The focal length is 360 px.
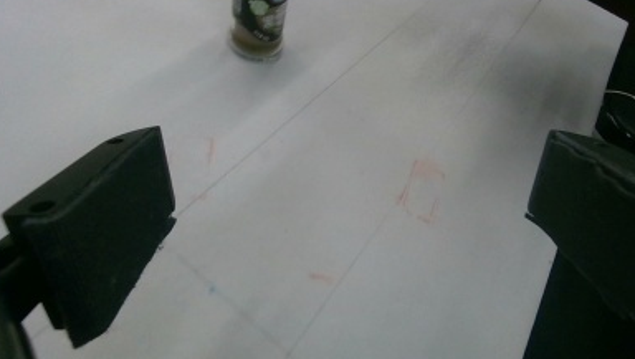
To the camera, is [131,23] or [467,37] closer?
[131,23]

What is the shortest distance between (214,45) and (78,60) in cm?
8.8

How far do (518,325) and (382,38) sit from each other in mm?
247

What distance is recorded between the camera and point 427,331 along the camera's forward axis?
0.196 metres

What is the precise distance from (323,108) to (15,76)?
7.53 inches

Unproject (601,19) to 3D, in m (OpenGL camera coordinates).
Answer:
(0.368, 0.208, -0.447)

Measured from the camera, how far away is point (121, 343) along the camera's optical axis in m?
0.164

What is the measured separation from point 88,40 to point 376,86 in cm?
20.8

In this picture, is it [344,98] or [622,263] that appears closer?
[622,263]

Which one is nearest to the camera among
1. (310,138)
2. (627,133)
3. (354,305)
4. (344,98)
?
(354,305)

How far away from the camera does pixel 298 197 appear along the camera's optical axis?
220 millimetres

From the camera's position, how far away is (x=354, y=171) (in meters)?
0.239

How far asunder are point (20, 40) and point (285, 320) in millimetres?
242

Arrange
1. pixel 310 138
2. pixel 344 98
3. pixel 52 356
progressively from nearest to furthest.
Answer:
1. pixel 52 356
2. pixel 310 138
3. pixel 344 98

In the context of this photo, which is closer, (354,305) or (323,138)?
(354,305)

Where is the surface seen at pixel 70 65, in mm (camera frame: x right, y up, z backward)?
(-159, 74, -234)

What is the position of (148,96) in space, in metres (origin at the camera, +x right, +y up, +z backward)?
(-0.109, 0.054, -0.234)

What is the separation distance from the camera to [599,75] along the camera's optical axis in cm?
37.5

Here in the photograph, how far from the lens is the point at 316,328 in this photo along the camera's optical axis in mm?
185

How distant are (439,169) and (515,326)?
0.110 m

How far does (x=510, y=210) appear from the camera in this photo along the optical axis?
252 mm

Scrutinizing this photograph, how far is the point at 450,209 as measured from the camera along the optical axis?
240 millimetres

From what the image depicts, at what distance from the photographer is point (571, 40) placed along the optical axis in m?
0.400
